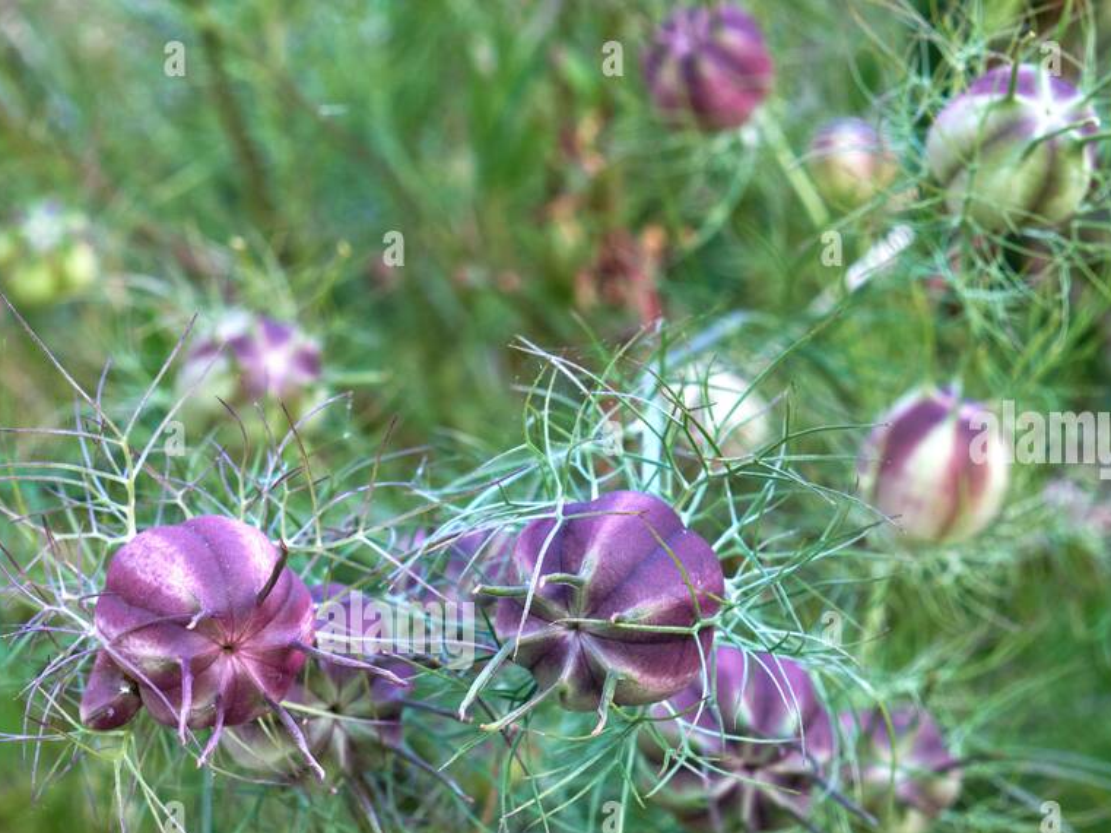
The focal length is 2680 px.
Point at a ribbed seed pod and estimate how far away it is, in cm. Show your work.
Position in the image: (199, 627)
Edge pixels: (81, 708), (289, 570)
Size in the image = √((289 − 81)² + (708 − 570)²) = 250 px
Actual size ≈ 2.8 cm
Depth = focal length × actual size / size in the image = 2680 × 2.8 / 250 = 30.0 cm
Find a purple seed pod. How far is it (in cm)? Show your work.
Position in the image: (609, 601)
Edge pixels: (495, 633), (720, 570)
Size in the image = √((720 − 495)² + (633 − 570)²) = 234 px
Actual size ≈ 2.7 cm
Depth = focal length × actual size / size in the image = 2680 × 2.7 / 234 = 30.9 cm
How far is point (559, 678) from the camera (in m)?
0.306
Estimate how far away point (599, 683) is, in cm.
30.6
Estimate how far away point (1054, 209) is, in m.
0.374
